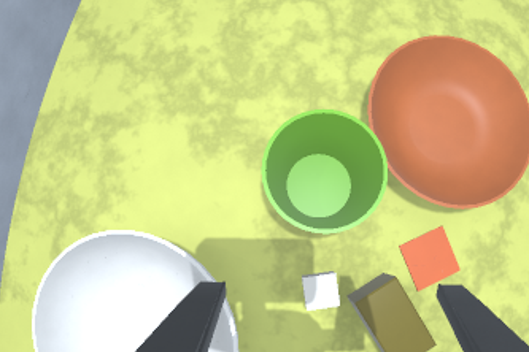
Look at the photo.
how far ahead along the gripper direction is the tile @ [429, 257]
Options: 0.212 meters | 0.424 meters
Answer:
0.212 meters
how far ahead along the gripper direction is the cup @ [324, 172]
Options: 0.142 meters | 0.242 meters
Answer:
0.242 meters
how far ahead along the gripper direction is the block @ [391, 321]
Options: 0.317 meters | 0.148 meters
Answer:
0.148 meters
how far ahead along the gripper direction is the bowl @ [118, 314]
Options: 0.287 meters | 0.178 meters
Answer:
0.178 meters
